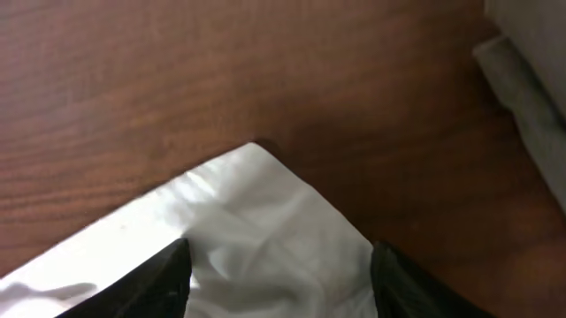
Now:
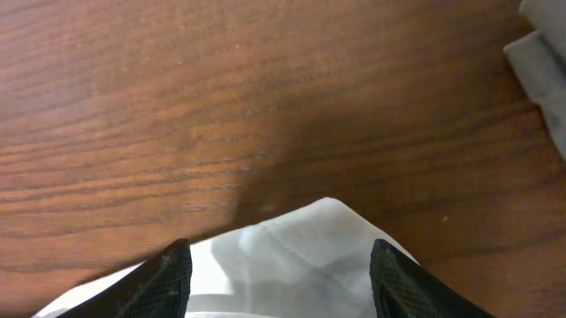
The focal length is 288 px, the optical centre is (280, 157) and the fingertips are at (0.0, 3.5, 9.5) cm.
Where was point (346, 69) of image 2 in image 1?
[317, 74]
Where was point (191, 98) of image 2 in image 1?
[164, 105]
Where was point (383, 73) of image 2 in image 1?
[355, 78]
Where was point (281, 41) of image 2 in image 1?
[253, 47]
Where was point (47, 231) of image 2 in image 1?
[19, 242]
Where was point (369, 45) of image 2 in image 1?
[341, 49]
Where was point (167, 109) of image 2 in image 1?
[140, 117]
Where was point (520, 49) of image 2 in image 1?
[488, 52]
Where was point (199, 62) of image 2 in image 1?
[172, 69]
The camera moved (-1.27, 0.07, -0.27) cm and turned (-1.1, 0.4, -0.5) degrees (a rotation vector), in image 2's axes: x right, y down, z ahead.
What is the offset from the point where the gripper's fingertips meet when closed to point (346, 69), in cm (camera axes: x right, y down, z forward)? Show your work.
Same point in image 1: (317, 74)
Lens distortion: small
Without the rotation = (317, 74) rotated by (1.1, -0.4, 0.5) degrees = (316, 68)
Parallax in x = 316 - 346 = -30 px
Pixels from centre = 316 - 280 = 36 px
Depth = (focal length * move right - pixels from centre * move ahead) / parallax = (288 * (-1.27) - 36 * (-0.27)) / (-30) = (-365.76 - (-9.72)) / (-30) = -356.04 / (-30) = 11.9 cm
Right of the camera = (x - centre x) * depth / focal length = (346 - 280) * 11.9 / 288 = 2.7 cm
Down from the camera = (y - centre y) * depth / focal length = (69 - 157) * 11.9 / 288 = -3.6 cm
Offset = (right, down, depth) - fingertips = (2.7, -3.6, 11.9) - (0.0, 3.5, 9.5) = (2.7, -7.1, 2.4) cm
Is that point where the fingertips would close? no
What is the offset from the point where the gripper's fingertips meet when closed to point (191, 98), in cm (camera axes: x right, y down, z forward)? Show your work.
Same point in image 1: (164, 105)
Lens distortion: small
Without the rotation = (164, 105) rotated by (1.1, -0.4, 0.5) degrees = (162, 98)
Parallax in x = 162 - 191 = -29 px
Pixels from centre = 162 - 280 = -118 px
Depth = (focal length * move right - pixels from centre * move ahead) / parallax = (288 * (-1.27) - (-118) * (-0.27)) / (-29) = (-365.76 - 31.86) / (-29) = -397.62 / (-29) = 13.7 cm
Right of the camera = (x - centre x) * depth / focal length = (191 - 280) * 13.7 / 288 = -4.2 cm
Down from the camera = (y - centre y) * depth / focal length = (98 - 157) * 13.7 / 288 = -2.8 cm
Offset = (right, down, depth) - fingertips = (-4.2, -2.8, 13.7) - (0.0, 3.5, 9.5) = (-4.2, -6.3, 4.2) cm
Is that point where the fingertips would close? no
